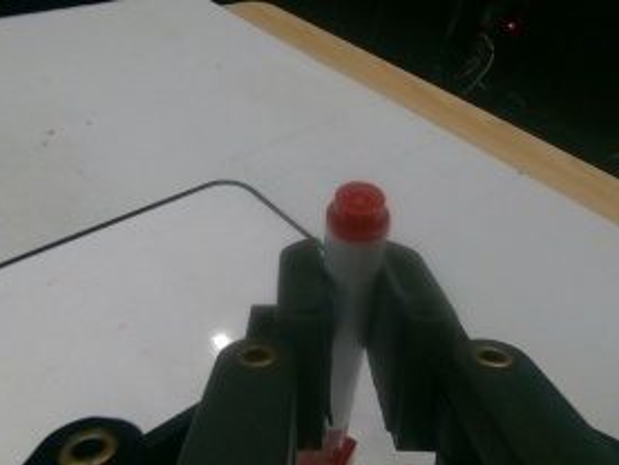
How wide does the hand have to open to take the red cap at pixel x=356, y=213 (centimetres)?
1.1 centimetres

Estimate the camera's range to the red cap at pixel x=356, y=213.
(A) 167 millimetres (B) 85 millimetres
B

